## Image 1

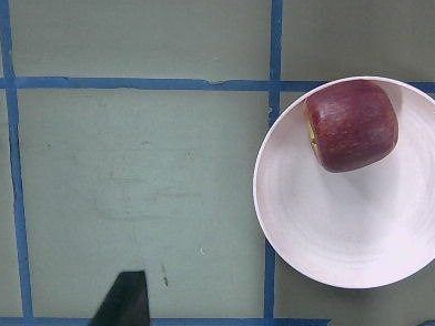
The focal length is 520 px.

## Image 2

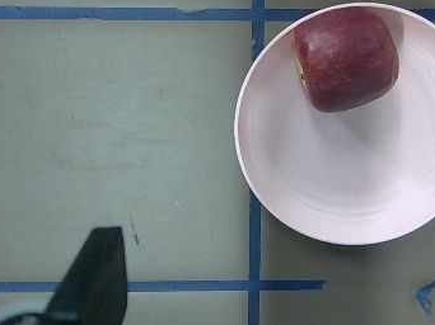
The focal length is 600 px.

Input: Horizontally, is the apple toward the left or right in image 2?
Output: right
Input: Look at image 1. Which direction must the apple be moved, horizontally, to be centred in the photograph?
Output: left
